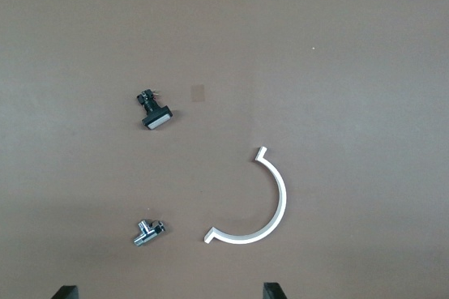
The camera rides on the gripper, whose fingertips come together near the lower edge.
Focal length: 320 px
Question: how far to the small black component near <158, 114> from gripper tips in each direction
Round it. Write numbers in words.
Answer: left five centimetres, up thirteen centimetres and forward thirty-eight centimetres

